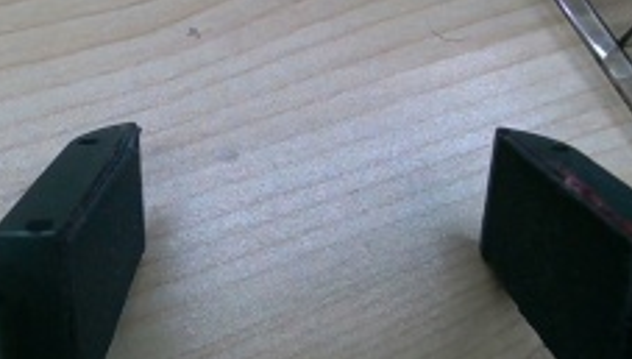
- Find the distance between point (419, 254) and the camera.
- The camera is separated from point (419, 254) by 0.136 m.
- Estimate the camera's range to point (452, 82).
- Seen from the camera, point (452, 82) lies at a depth of 0.155 m.
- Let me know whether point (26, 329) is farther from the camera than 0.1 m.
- No.
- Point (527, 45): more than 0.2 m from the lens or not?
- No.
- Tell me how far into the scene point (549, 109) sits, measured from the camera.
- Point (549, 109) appears at a camera distance of 0.155 m.
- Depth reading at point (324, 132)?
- The range from the camera to point (324, 132) is 0.145 m.
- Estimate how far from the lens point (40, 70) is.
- The scene depth at point (40, 70) is 0.138 m.
